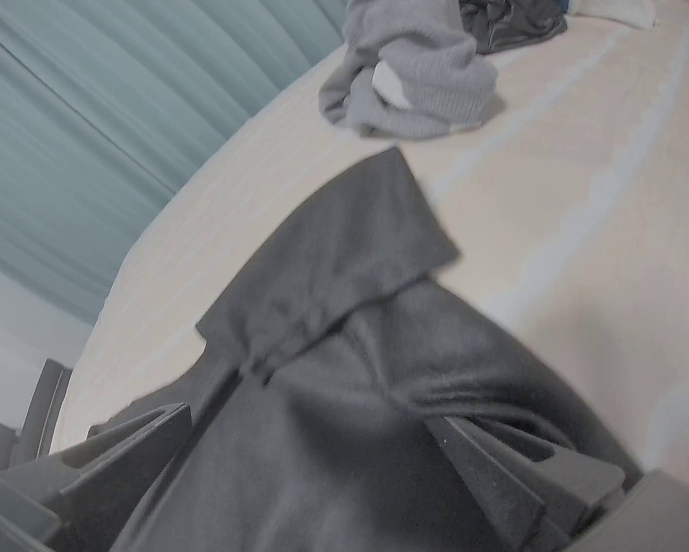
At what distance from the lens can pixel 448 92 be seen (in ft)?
0.468

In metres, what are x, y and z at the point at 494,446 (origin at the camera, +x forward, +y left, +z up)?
(0.058, -0.043, -0.046)

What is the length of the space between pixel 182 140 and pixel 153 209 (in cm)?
45.8

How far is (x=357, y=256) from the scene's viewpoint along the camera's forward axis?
0.119 meters

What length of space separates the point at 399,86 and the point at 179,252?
39.5cm

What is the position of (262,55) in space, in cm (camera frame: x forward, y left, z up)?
(90.7, 33.7, 103.0)

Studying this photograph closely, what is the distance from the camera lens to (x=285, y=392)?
4.76 inches

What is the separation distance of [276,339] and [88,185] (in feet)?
5.560

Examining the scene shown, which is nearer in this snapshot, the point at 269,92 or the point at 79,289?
the point at 269,92

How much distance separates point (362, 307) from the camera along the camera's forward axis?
0.367 feet

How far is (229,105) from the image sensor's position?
3.306 feet

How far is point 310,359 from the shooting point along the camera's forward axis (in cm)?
12.4

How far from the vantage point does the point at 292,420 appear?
11.0 cm

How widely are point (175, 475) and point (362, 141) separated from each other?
312 millimetres

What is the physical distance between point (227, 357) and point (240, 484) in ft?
0.244

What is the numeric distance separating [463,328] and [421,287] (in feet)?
0.083

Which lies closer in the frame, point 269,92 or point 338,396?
point 338,396

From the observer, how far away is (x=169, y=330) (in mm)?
236

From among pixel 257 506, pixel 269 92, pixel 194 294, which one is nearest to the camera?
pixel 257 506

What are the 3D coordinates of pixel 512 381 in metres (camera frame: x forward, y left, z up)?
(0.071, -0.054, -0.032)

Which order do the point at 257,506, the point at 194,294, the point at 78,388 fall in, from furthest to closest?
the point at 78,388 > the point at 194,294 > the point at 257,506

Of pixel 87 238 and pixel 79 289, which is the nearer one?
pixel 87 238

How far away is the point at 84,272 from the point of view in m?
1.234
